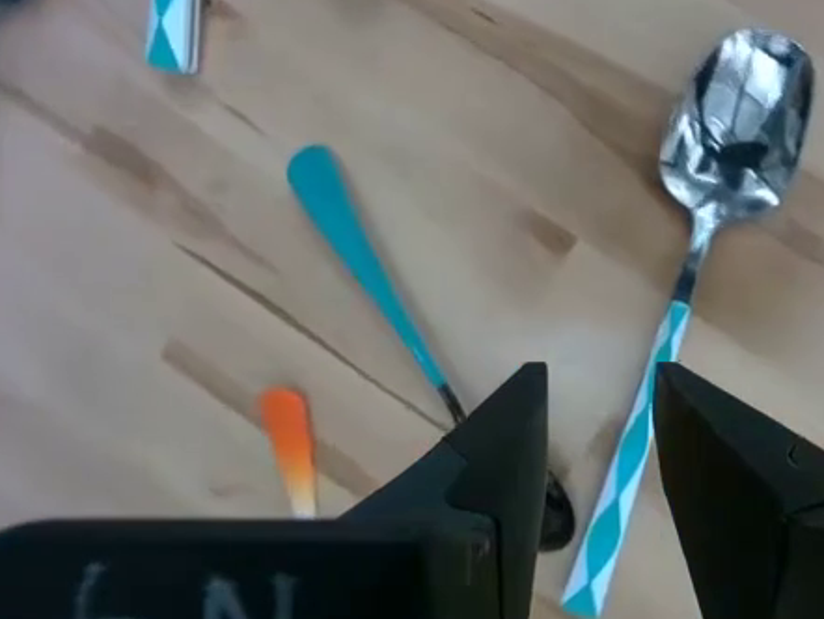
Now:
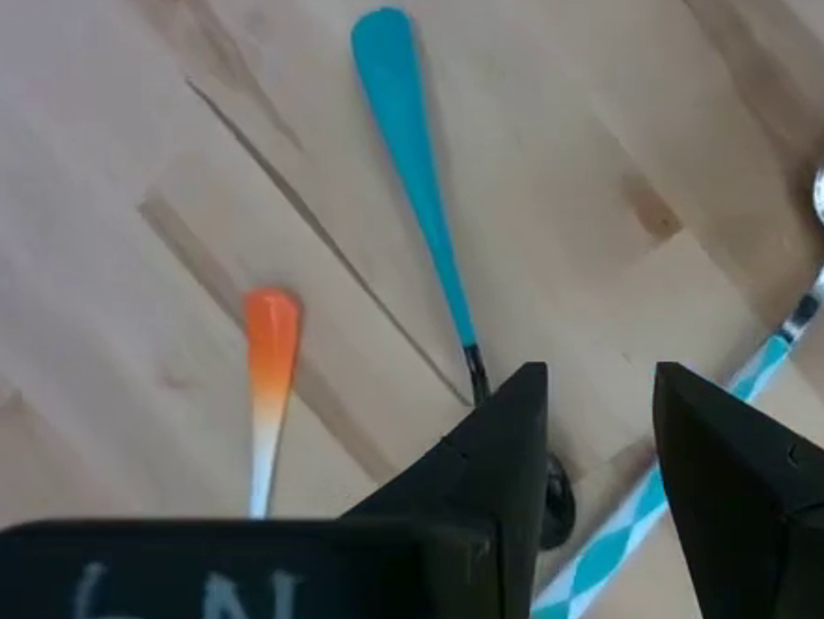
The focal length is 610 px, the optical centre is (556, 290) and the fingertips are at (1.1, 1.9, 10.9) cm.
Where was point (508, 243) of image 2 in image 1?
[446, 293]
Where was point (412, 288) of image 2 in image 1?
[385, 352]
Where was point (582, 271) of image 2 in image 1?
[510, 296]
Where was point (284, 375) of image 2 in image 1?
[306, 457]
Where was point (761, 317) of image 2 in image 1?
[660, 291]
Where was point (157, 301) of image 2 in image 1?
[192, 426]
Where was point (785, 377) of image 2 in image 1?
[696, 332]
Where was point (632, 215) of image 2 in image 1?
[533, 241]
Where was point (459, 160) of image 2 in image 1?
[391, 239]
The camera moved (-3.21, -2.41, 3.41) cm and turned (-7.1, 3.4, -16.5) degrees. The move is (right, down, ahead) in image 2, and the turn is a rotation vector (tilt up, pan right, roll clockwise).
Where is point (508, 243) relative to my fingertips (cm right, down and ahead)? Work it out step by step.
In image 1: (446, 293)
Lens distortion: small
Without the rotation = (446, 293) rotated by (7.1, -3.4, 16.5) degrees = (422, 180)
Shift in x = 422 - 508 = -86 px
Pixels from centre = 422 - 556 = -134 px
Depth = (focal length · move right - pixels from centre · move ahead) / shift = (610 · (-3.21) - (-134) · 3.41) / (-86) = (-1958.1 - (-456.94)) / (-86) = -1501.16 / (-86) = 17.5 cm
Right of the camera = (x - centre x) · depth / focal length = (508 - 556) · 17.5 / 610 = -1.4 cm
Down from the camera = (y - centre y) · depth / focal length = (243 - 290) · 17.5 / 610 = -1.3 cm
From the fingertips = (right, down, depth) - fingertips = (-1.4, -1.3, 17.5) - (1.1, 1.9, 10.9) = (-2.5, -3.2, 6.6) cm
Between the fingers? no
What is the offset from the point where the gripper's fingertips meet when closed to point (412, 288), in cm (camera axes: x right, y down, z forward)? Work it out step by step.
In image 1: (385, 352)
Lens distortion: small
Without the rotation = (385, 352) rotated by (7.1, -3.4, 16.5) degrees = (346, 220)
Shift in y = 220 - 288 = -68 px
Pixels from centre = 220 - 290 = -70 px
Depth = (focal length · move down - pixels from centre · move ahead) / shift = (610 · (-2.41) - (-70) · 3.41) / (-68) = (-1470.1 - (-238.7)) / (-68) = -1231.4 / (-68) = 18.1 cm
Right of the camera = (x - centre x) · depth / focal length = (412 - 556) · 18.1 / 610 = -4.3 cm
Down from the camera = (y - centre y) · depth / focal length = (288 - 290) · 18.1 / 610 = -0.1 cm
From the fingertips = (right, down, depth) - fingertips = (-4.3, -0.1, 18.1) - (1.1, 1.9, 10.9) = (-5.4, -2.0, 7.2) cm
Between the fingers? no
